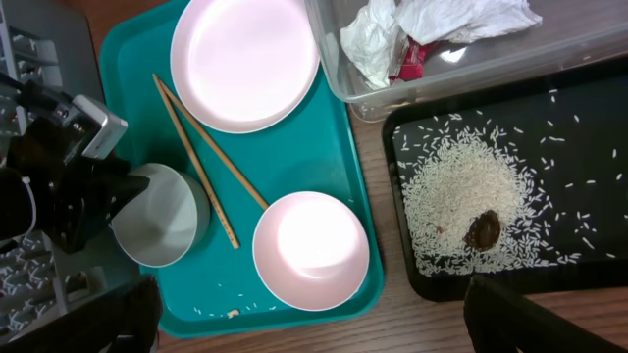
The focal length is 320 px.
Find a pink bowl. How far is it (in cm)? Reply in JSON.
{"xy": [310, 243], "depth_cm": 35.3}
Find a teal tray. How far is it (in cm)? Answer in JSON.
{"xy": [295, 157], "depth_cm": 36.5}
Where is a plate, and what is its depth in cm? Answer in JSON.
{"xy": [245, 58], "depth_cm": 37.5}
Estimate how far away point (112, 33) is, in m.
0.41
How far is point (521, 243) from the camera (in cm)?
30.7
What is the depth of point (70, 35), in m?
0.41
